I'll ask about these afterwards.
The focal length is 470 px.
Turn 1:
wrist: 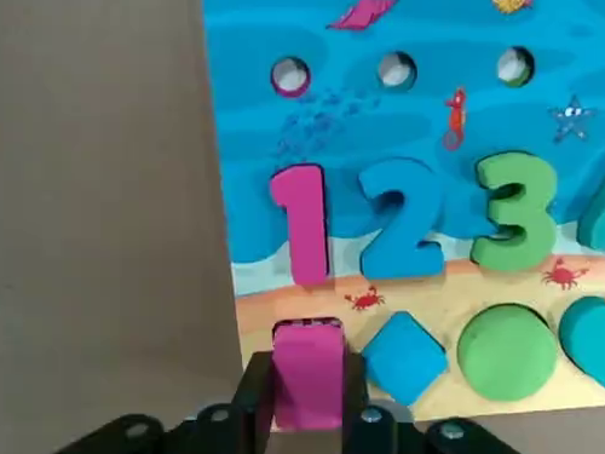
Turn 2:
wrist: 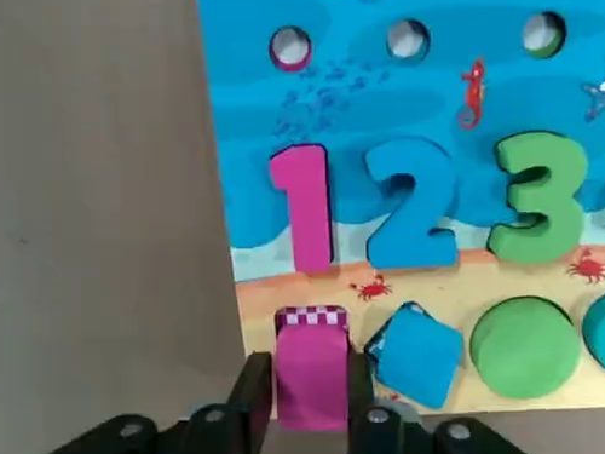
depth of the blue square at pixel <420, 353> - 15.3 centimeters.
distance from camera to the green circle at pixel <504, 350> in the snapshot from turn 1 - 16.2 centimeters.
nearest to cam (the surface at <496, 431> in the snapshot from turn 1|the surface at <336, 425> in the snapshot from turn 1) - The surface at <336, 425> in the snapshot from turn 1.
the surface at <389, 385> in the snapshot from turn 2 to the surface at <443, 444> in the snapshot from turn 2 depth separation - 6.0 centimeters.
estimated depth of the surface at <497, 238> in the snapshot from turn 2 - 14.3 centimeters.
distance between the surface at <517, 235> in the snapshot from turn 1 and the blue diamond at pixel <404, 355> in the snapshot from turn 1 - 5.6 centimeters.
